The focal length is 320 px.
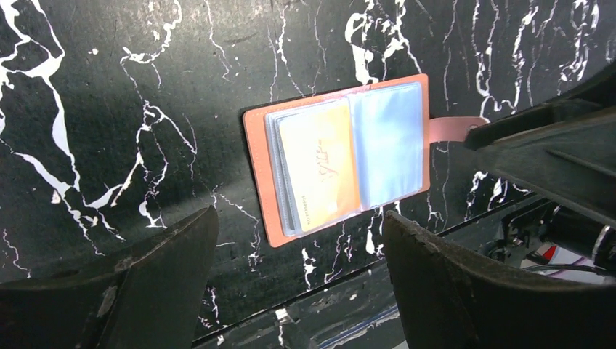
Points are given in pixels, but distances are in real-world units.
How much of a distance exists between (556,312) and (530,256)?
0.486 meters

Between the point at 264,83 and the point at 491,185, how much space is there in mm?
285

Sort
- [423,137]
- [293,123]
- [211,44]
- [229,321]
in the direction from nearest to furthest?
[211,44] < [293,123] < [229,321] < [423,137]

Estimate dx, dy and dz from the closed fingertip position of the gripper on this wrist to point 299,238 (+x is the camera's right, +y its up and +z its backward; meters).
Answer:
(0.000, -0.032, -0.106)

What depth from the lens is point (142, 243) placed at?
100mm

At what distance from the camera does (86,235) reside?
0.186 metres

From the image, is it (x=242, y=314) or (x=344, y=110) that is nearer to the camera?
(x=344, y=110)

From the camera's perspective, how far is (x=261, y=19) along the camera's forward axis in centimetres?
19.3

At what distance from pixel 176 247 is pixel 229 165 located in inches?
4.52

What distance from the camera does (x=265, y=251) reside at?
0.800 ft

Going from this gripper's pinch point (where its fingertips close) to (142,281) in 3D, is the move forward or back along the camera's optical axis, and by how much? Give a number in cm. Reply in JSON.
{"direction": "back", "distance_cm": 6.9}

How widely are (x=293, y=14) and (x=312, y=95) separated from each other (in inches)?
2.09

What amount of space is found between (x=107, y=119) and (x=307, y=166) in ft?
0.413

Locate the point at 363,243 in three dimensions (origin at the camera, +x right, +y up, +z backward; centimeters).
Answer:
(5.6, -6.1, -28.7)

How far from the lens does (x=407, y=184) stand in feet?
0.900

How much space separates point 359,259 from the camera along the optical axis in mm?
291

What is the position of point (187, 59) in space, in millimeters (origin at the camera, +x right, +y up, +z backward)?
(-67, 69, -182)

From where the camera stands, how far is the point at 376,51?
0.235 m

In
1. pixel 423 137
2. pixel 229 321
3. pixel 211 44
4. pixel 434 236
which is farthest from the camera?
pixel 423 137

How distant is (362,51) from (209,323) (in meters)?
0.236

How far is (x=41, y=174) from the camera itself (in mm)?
167

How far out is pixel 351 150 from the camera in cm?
23.7

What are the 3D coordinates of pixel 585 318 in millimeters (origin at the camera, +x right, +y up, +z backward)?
(41, -21, -45)

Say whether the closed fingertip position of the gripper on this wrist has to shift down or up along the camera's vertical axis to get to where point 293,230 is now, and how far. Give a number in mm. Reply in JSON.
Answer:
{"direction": "down", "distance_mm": 22}

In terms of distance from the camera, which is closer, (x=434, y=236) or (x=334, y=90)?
(x=434, y=236)

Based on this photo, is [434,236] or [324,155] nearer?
[434,236]

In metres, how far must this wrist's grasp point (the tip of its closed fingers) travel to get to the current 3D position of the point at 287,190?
0.077
